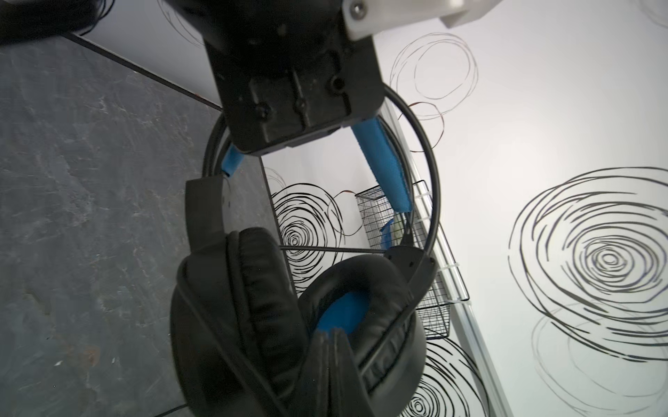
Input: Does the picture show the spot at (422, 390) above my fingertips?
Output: No
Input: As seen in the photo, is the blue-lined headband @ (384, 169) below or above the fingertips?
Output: Above
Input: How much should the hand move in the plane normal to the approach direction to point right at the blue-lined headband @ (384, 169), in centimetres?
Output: Right by 4.7 cm, up by 3.1 cm
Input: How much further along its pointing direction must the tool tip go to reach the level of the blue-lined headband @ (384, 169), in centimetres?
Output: 11.0 cm
